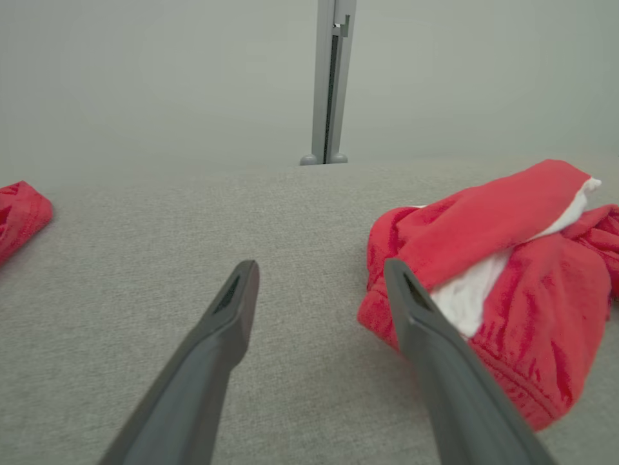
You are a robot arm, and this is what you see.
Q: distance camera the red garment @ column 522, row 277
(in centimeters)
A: Approx. 13.5 cm.
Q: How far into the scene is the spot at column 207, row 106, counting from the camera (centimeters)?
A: Approx. 62.1 cm.
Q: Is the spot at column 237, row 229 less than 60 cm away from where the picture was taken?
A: Yes.
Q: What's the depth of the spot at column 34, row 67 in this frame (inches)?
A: Approx. 20.7 in.
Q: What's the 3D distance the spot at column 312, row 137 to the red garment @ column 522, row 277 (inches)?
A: Approx. 24.3 in.
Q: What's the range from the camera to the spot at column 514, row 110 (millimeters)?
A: Approx. 763 mm.
